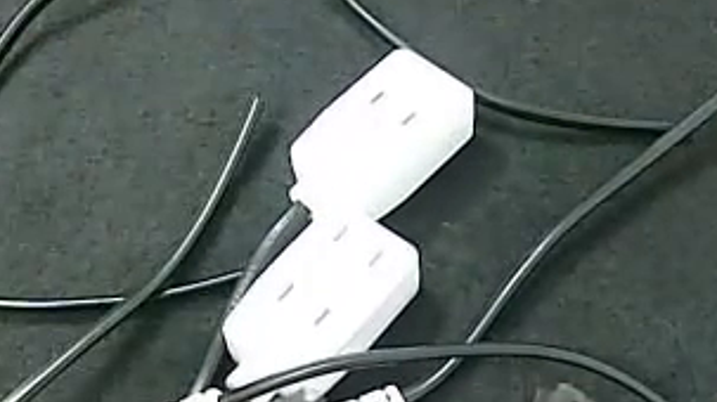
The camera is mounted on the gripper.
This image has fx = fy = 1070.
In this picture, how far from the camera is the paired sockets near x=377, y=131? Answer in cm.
29.0
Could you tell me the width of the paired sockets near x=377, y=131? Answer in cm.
3.3
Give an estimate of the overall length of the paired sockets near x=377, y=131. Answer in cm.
5.4
